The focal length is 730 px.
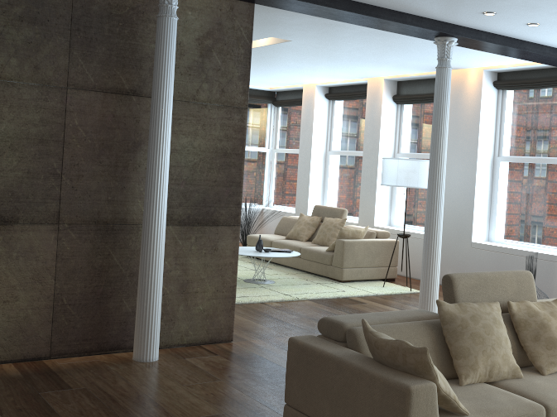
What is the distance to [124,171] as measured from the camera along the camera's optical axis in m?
5.71

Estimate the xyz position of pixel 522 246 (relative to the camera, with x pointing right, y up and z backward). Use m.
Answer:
(3.20, -0.50, -9.54)

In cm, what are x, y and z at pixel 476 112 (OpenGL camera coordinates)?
(268, 130, -980)

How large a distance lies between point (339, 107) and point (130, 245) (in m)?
7.81

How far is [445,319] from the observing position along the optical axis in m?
4.22

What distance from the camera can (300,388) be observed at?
4.03 meters

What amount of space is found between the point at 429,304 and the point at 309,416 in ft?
11.5

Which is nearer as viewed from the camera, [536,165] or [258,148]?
[536,165]

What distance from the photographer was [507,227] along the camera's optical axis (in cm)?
975

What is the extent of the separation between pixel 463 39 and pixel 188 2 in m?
2.82

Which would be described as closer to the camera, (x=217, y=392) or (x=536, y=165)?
(x=217, y=392)

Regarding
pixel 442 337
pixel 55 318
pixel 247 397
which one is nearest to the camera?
pixel 442 337

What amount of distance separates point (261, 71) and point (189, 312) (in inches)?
245

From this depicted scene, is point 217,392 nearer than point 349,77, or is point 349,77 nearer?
point 217,392

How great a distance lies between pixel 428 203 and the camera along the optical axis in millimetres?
7190

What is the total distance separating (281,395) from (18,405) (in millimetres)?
1647

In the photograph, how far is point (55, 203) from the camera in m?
5.45

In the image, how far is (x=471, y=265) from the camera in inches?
388

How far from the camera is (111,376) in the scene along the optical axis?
5.20 metres

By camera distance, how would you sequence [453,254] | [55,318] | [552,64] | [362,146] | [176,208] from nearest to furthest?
1. [55,318]
2. [176,208]
3. [552,64]
4. [453,254]
5. [362,146]

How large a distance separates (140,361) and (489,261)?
552cm

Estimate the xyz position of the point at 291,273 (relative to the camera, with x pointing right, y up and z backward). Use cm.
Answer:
(19, -92, -1044)

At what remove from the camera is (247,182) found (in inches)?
572
